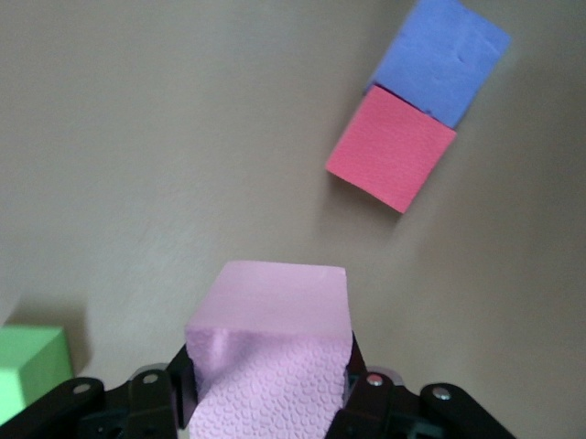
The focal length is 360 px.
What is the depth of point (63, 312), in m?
0.331
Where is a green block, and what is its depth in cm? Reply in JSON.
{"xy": [35, 363], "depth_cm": 29.7}
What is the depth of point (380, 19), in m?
0.257
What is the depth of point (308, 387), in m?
0.125
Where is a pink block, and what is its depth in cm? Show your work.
Location: (391, 145)
Endpoints: (366, 191), (415, 108)
Size in the image = √((415 − 366)² + (191 − 108)²) = 96 px
Actual size ≈ 6.0 cm
Depth = focal length × actual size / size in the image = 360 × 6.0 / 96 = 22.5 cm
